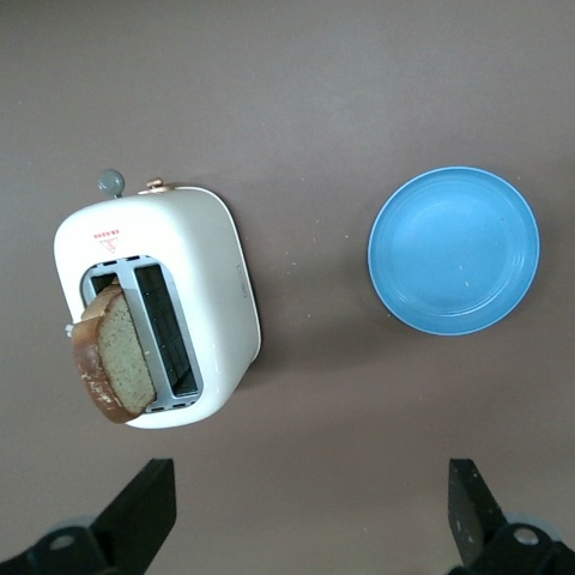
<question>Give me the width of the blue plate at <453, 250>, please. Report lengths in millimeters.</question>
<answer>Roughly 198 mm.</answer>
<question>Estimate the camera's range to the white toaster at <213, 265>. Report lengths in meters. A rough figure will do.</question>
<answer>Somewhere near 0.45 m.</answer>
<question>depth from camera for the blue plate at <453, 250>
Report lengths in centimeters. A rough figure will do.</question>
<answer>Somewhere near 55 cm.</answer>
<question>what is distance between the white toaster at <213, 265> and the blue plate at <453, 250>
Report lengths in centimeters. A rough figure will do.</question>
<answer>Straight line: 28 cm.</answer>
